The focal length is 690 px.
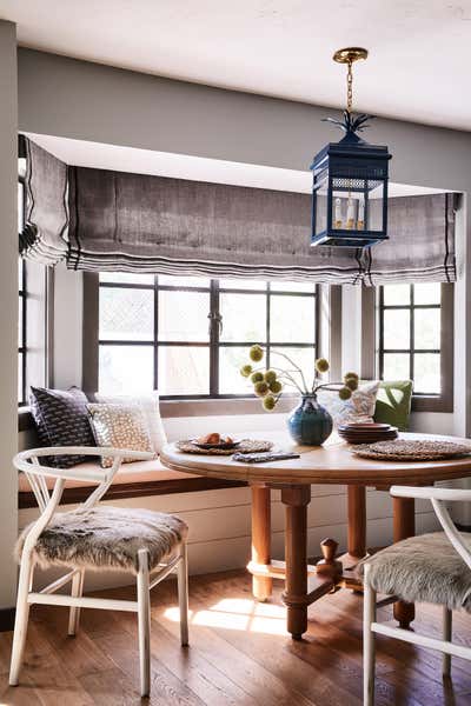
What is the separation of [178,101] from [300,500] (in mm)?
2202

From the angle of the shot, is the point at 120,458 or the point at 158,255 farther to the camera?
the point at 158,255

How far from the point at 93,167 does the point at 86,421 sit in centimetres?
149

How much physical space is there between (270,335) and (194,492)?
4.73 feet

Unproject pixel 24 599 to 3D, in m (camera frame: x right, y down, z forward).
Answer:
(-0.73, 0.85, 2.38)

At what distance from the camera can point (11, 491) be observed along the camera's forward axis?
3082 millimetres

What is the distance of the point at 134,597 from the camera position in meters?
3.34

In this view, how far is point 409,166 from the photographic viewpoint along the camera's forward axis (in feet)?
14.1

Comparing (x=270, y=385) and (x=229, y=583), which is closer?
(x=270, y=385)

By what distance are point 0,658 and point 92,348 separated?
189 cm

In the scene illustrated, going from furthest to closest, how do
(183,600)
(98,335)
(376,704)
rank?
(98,335), (183,600), (376,704)

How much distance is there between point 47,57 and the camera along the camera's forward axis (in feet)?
11.0

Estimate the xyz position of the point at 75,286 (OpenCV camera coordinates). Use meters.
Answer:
(-0.94, -0.39, 4.06)

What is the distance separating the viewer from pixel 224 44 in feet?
10.6

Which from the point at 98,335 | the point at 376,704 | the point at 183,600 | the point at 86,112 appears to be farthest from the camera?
the point at 98,335

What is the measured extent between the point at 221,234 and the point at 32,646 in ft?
8.67

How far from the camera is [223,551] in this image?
12.3 ft

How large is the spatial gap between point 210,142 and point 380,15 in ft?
3.81

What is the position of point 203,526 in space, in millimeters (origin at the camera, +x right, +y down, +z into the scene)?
(-175, 938, 3723)

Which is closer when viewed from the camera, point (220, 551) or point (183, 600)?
point (183, 600)

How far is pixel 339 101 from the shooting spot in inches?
157

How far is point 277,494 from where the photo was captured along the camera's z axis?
389 centimetres

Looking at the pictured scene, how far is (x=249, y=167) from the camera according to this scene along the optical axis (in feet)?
13.0
